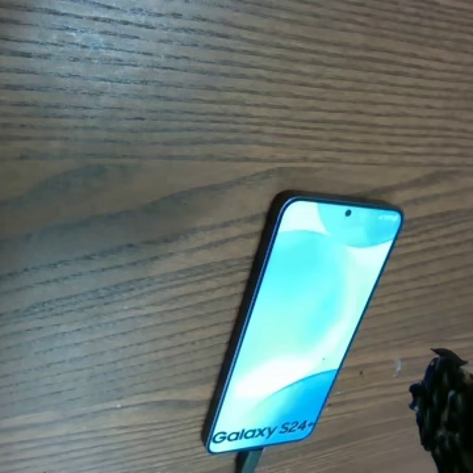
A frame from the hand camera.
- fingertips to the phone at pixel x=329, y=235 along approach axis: 11 cm.
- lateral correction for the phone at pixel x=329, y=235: Right.
